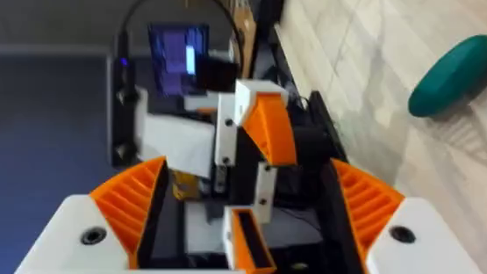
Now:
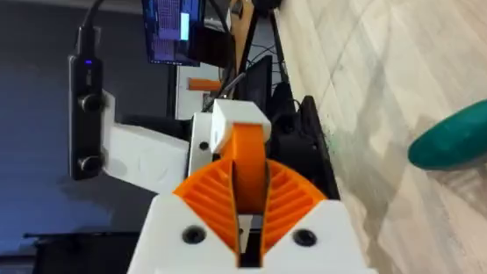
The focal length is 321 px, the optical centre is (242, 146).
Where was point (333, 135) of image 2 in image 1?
[341, 119]
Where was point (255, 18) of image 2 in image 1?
[257, 43]
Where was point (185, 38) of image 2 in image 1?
[191, 69]
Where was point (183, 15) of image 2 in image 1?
[189, 49]
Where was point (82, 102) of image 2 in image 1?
[119, 96]
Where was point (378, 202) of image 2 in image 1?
[389, 170]
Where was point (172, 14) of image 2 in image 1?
[178, 50]
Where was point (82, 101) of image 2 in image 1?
[119, 95]
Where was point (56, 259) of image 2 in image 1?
out of view
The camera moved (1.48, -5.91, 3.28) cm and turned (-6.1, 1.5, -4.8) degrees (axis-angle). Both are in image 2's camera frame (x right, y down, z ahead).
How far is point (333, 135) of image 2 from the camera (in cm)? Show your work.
Match in image 1: (341, 119)
Lens distortion: small
With the camera's turn undone = (341, 119) rotated by (6.1, -1.5, 4.8) degrees = (336, 93)
Parallax in y = 93 - 135 = -42 px
Pixels from centre = 93 - 146 = -53 px
Depth = (focal length · move down - pixels from centre · move ahead) / parallax = (321 · (-5.91) - (-53) · 3.28) / (-42) = (-1897.11 - (-173.84)) / (-42) = -1723.27 / (-42) = 41.0 cm
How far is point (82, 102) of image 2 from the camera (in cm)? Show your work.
Match in image 1: (119, 96)
Lens distortion: small
With the camera's turn undone = (119, 96) rotated by (6.1, -1.5, 4.8) degrees = (112, 49)
Parallax in y = 49 - 102 = -53 px
Pixels from centre = 49 - 146 = -97 px
Depth = (focal length · move down - pixels from centre · move ahead) / parallax = (321 · (-5.91) - (-97) · 3.28) / (-53) = (-1897.11 - (-318.16)) / (-53) = -1578.95 / (-53) = 29.8 cm
